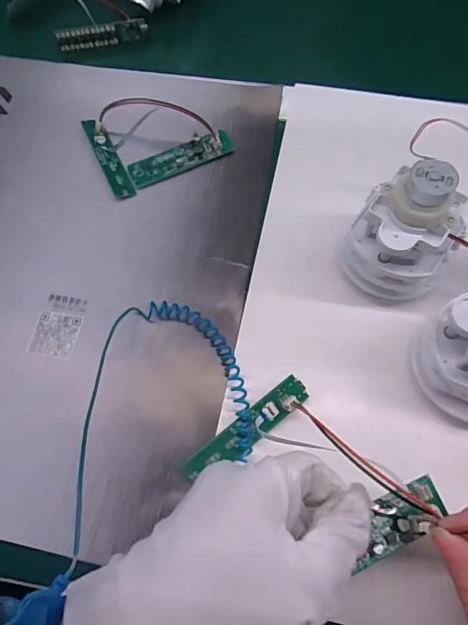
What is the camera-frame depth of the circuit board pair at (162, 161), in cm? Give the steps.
Opposite edges: (108, 184), (226, 132)
Real size across the view ~ 10.0 cm
Size in the image = sqrt((226 - 108)**2 + (184 - 132)**2) = 129 px
Focal length ~ 420 px
Distance = focal length * real size / size in the image = 420 * 10.0 / 129 = 32.6 cm
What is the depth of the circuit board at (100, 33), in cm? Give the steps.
Opposite edges: (56, 42), (147, 28)
Real size across the view ~ 8.6 cm
Size in the image = sqrt((147 - 56)**2 + (42 - 28)**2) = 92 px
Distance = focal length * real size / size in the image = 420 * 8.6 / 92 = 39.3 cm
